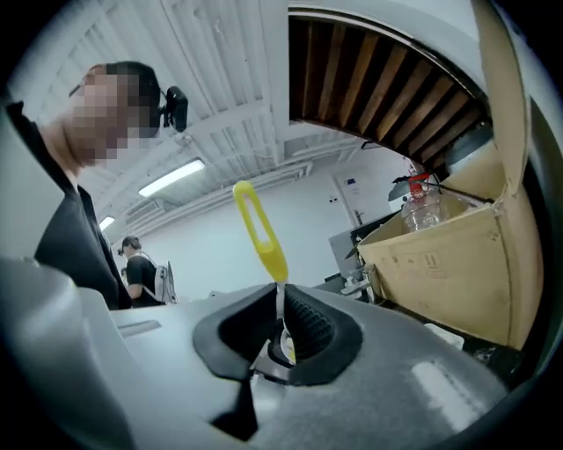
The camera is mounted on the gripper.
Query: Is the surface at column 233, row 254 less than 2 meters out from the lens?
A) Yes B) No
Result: B
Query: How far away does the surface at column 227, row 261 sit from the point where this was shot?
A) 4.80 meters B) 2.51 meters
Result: B
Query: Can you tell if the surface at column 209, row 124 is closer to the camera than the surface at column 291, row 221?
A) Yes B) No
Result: A
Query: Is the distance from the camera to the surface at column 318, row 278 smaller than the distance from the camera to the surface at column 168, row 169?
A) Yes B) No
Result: B
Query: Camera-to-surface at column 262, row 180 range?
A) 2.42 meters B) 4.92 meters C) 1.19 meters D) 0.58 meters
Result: A
